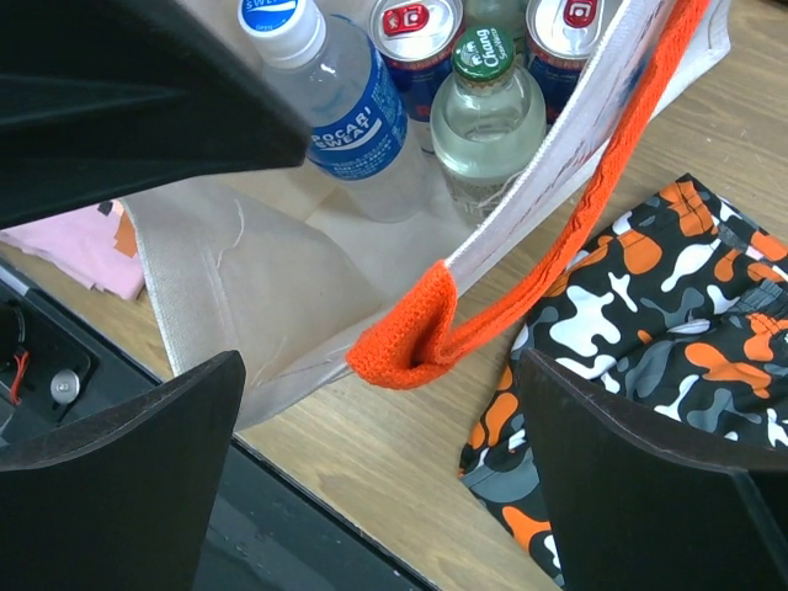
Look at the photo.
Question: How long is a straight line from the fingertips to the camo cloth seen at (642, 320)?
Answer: 24.4cm

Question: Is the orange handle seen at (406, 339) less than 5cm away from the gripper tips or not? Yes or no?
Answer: yes

